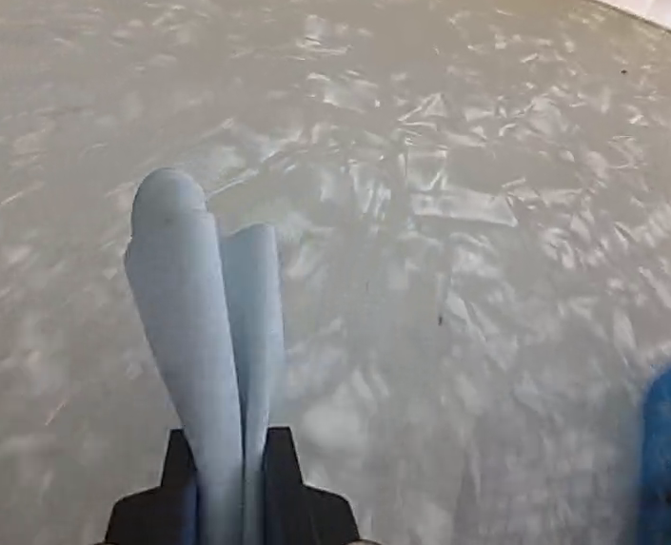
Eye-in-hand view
Operator: Looking at this photo, what's the depth of the point at 401,544 (inches)?
Robot: Approx. 6 in
Operator: what is distance of the point at 140,96 to the camera
Use inches.
Robot: Approx. 9 in
Operator: Tell me the distance between the camera and the point at 36,8. Use inches.
Robot: Approx. 10 in
Operator: distance from camera to the point at 95,41 (inches)?
Robot: Approx. 10 in
Operator: Camera distance of the point at 108,27 (inches)?
Robot: Approx. 10 in
Operator: Does the camera see the point at 210,39 from a shorter distance than the point at 665,349? Write 1 for yes and 0 for no.
Robot: 0
